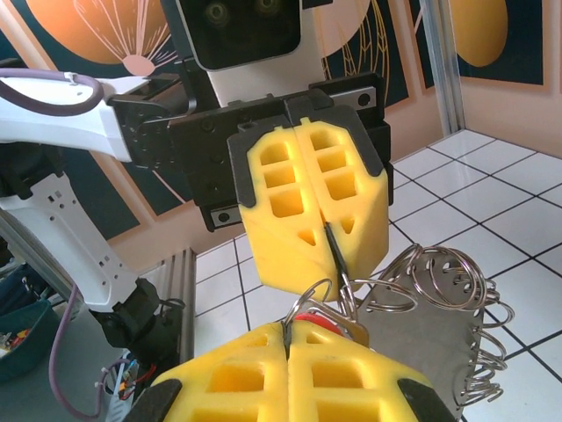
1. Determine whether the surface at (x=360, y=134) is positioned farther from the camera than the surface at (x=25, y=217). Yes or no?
No.
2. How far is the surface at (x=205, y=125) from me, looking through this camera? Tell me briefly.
Depth: 14.7 cm.
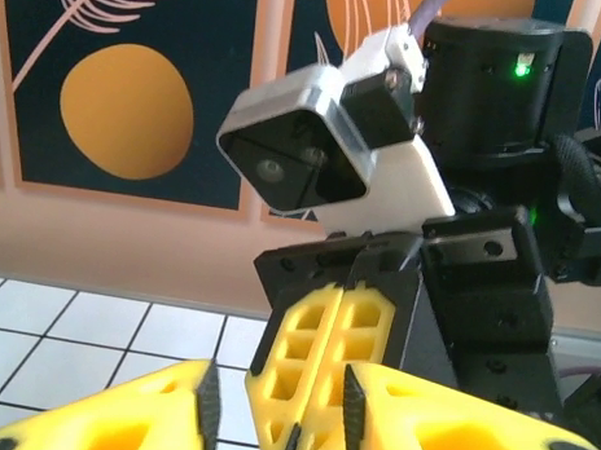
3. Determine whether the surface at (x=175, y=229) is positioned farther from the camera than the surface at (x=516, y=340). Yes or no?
Yes.
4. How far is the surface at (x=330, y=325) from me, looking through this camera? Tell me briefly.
Depth: 15.8 cm.
